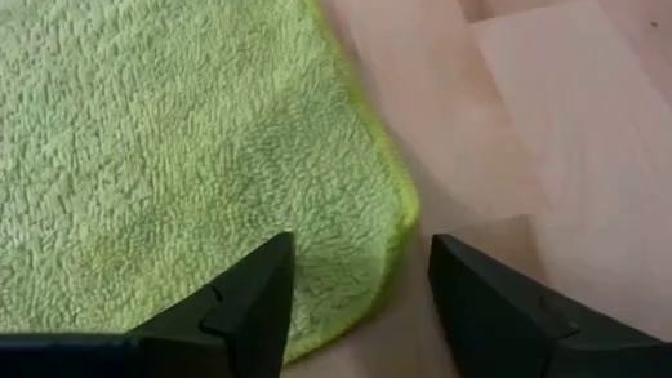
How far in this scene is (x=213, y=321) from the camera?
0.062 metres

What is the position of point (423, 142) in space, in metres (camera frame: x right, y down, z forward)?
(0.026, -0.014, 0.125)

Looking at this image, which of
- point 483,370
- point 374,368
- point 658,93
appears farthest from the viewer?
point 658,93

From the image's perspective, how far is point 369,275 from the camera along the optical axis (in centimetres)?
11.1

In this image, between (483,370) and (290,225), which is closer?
(483,370)

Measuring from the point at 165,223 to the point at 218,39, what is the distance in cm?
7.2

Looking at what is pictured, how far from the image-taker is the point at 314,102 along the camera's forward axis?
136 millimetres

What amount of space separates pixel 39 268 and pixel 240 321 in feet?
0.317

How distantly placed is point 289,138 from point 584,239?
0.287ft

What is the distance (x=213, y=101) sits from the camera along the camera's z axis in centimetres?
14.1

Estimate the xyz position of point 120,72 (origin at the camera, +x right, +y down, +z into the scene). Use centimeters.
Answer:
(-8.0, -4.3, 15.2)

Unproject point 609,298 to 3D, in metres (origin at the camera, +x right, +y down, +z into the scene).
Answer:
(0.067, 0.027, 0.102)

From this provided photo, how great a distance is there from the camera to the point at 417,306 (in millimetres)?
107

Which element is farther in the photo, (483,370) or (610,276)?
(610,276)

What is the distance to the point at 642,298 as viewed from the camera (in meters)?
0.101

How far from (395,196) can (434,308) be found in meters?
0.032

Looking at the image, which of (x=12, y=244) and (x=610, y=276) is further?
(x=12, y=244)

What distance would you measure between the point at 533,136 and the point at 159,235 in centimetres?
11.4

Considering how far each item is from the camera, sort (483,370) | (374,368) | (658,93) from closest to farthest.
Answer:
1. (483,370)
2. (374,368)
3. (658,93)

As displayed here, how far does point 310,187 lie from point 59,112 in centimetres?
9.8

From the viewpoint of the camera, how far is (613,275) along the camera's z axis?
10.4 cm

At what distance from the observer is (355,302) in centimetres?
10.8

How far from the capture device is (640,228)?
10.8 centimetres
